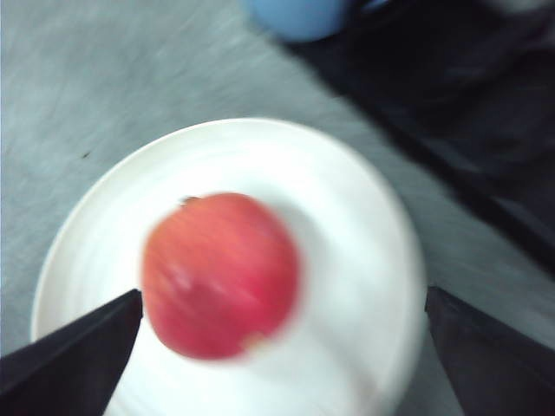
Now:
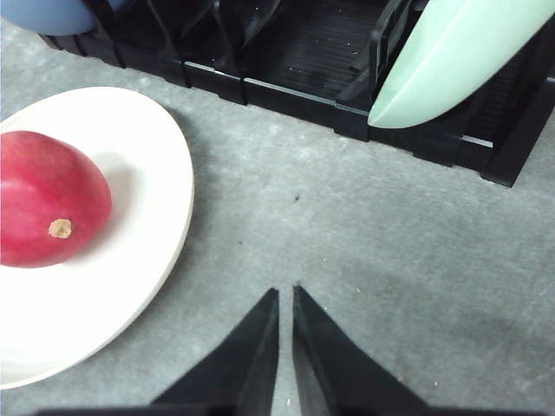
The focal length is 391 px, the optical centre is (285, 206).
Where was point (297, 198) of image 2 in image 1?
hidden
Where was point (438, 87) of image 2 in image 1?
out of view
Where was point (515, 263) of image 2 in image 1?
out of view
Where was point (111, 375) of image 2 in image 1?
out of view
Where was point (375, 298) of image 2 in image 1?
out of view
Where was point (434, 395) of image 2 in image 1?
out of view
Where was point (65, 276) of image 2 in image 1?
hidden
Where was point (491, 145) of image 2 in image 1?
out of view
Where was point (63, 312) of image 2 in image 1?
[201, 396]
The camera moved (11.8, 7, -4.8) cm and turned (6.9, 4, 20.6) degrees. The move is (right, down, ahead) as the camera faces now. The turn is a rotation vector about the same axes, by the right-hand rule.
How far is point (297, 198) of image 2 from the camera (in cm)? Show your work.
Match in image 1: hidden, so can't triangulate
Depth by eye ~ 23.7 cm
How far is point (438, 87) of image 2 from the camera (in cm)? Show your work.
Match in image 1: out of view, so can't triangulate
Depth by eye ~ 13.4 cm
